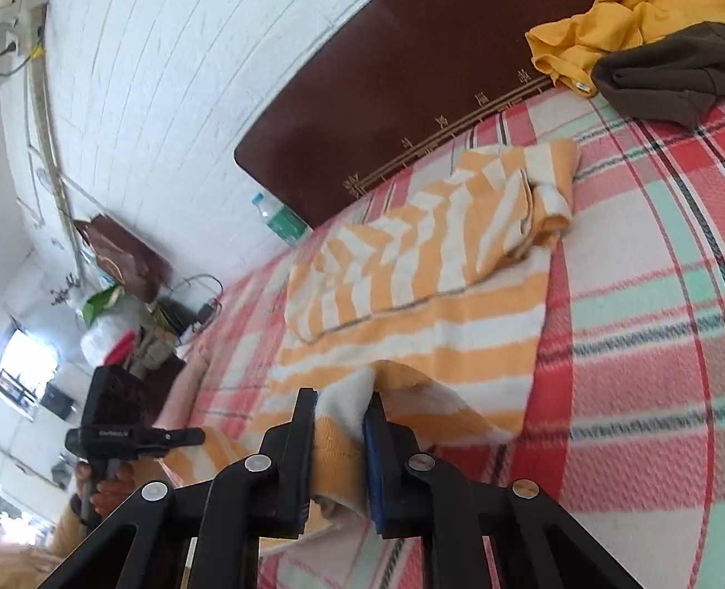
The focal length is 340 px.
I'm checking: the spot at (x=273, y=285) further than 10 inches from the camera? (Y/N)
Y

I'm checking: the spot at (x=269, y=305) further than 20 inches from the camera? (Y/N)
Y

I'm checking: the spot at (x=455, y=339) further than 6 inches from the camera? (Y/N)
Y

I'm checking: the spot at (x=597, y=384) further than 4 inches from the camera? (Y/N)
Y

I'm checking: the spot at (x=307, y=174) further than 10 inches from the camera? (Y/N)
Y

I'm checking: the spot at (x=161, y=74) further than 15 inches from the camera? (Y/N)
Y

